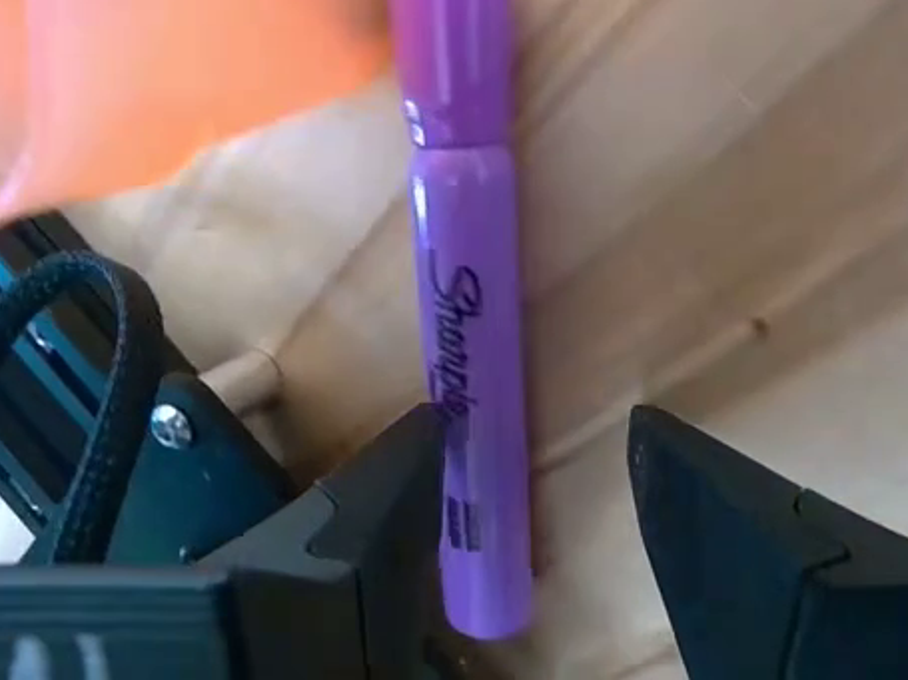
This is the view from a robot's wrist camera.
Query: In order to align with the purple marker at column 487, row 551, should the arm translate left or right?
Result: left
